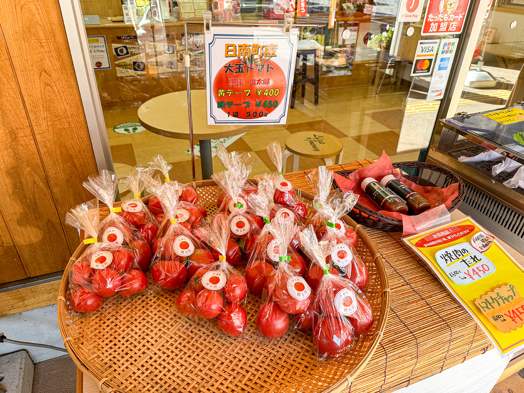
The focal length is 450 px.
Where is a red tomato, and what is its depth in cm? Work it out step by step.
Location: (332, 336)
Edge pixels: (327, 356), (336, 318)
Apparent size = sqrt((336 - 327)**2 + (356 - 318)**2) = 39 px
True size ~ 7.3 cm
Depth = focal length * true size / apparent size = 450 * 7.3 / 39 = 84.2 cm
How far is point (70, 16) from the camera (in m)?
1.112
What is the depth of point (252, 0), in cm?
174.7
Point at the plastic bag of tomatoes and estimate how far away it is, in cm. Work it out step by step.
Location: (335, 304)
Edge pixels: (311, 226), (346, 351)
Apparent size = sqrt((346 - 311)**2 + (351 - 226)**2) = 130 px
True size ~ 24.7 cm
Depth = focal length * true size / apparent size = 450 * 24.7 / 130 = 85.5 cm
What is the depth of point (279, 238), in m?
0.909
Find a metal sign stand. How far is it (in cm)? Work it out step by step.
Location: (186, 64)
Edge pixels: (193, 180), (248, 23)
Apparent size = sqrt((248 - 193)**2 + (180 - 23)**2) = 166 px
True size ~ 40.3 cm
Depth = focal length * true size / apparent size = 450 * 40.3 / 166 = 109.2 cm
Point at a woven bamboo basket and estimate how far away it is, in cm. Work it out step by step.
Location: (416, 177)
Edge pixels: (350, 216), (454, 173)
Apparent size = sqrt((454 - 350)**2 + (216 - 173)**2) = 113 px
True size ~ 31.5 cm
Depth = focal length * true size / apparent size = 450 * 31.5 / 113 = 125.4 cm
